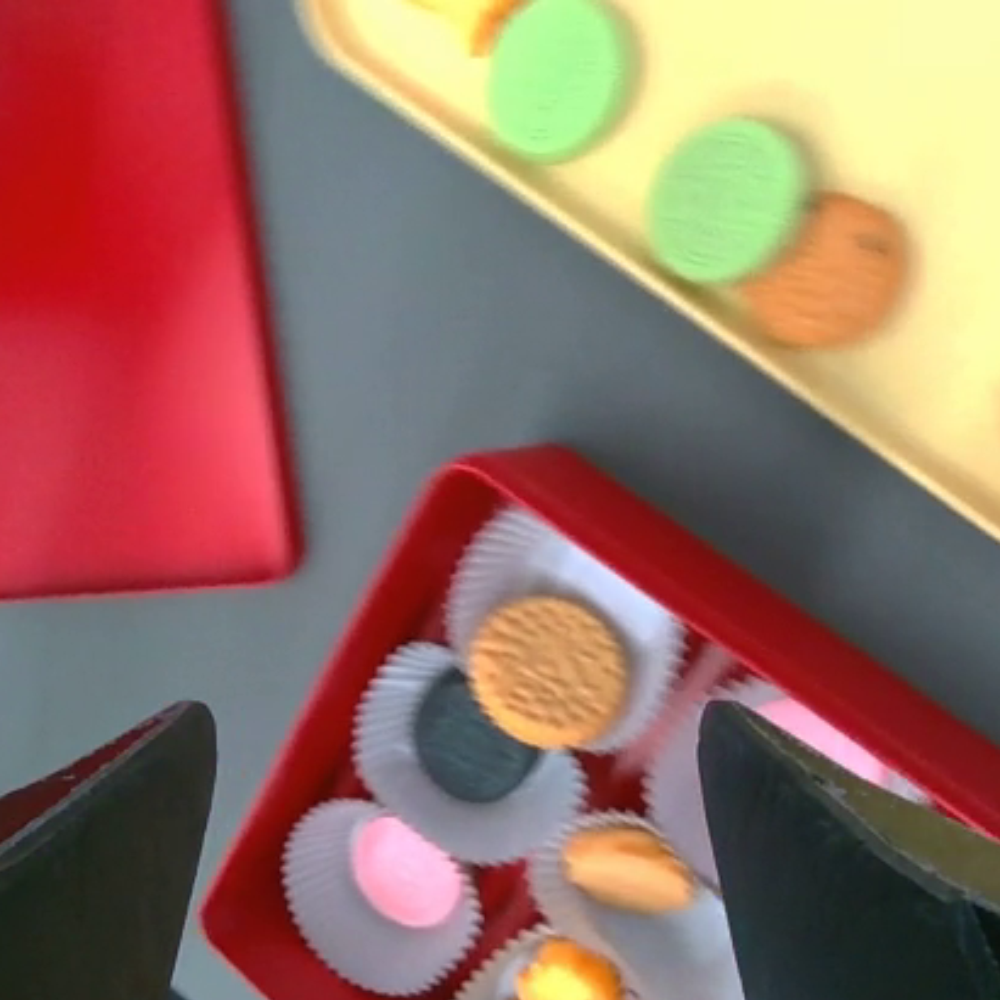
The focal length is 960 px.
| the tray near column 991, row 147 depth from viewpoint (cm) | 24.1 |
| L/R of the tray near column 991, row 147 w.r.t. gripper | right |
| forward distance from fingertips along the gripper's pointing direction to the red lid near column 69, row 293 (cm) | 25.5 |
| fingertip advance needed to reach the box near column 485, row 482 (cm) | 12.2 |
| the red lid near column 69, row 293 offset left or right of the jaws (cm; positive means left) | 15.9 |
